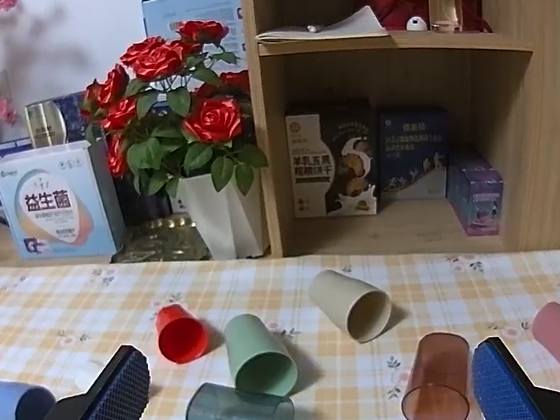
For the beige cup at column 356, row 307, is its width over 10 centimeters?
no
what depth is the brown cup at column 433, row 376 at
41.8 centimeters
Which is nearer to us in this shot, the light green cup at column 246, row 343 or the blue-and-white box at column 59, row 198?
the light green cup
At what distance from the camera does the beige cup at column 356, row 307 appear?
59.6 centimeters
